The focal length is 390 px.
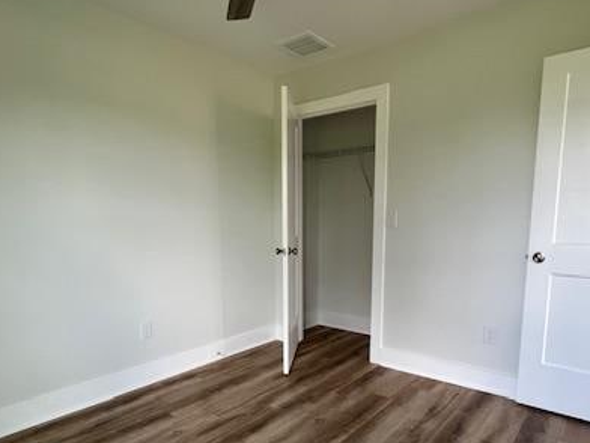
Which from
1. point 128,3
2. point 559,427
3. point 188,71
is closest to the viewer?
point 559,427

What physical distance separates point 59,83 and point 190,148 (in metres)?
0.89

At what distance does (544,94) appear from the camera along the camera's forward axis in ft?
7.50

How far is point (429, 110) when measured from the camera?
9.22 ft

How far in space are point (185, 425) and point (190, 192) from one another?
166cm

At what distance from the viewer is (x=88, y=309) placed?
7.92 ft

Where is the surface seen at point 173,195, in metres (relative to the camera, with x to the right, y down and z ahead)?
(-0.88, -0.16, 2.90)

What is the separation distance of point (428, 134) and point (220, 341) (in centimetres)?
228

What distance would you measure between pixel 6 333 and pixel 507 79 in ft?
10.8

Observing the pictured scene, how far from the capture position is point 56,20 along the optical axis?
2393mm

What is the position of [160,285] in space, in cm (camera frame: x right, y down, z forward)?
(-98, 49, 280)

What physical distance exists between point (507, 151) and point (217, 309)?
2410mm

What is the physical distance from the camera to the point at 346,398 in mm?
2412

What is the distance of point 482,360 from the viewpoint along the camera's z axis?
2505 millimetres

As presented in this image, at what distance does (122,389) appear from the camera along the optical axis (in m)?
2.53

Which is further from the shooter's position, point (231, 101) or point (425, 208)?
point (231, 101)

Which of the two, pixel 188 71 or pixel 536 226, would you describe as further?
pixel 188 71

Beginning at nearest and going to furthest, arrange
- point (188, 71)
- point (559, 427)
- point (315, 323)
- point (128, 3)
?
point (559, 427)
point (128, 3)
point (188, 71)
point (315, 323)

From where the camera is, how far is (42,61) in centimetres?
232

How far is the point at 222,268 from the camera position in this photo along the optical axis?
128 inches

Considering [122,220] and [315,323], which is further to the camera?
[315,323]

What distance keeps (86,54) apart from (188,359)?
7.05ft

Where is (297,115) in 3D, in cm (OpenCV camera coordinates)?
(2, -87, 347)
